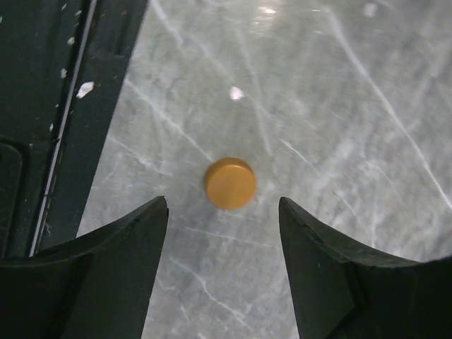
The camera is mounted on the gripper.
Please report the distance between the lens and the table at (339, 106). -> ~21.1 cm
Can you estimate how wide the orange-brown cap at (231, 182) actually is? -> ~4.0 cm
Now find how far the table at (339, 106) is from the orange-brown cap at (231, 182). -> ~10.1 cm
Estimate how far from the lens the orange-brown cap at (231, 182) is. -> ~21.0 cm
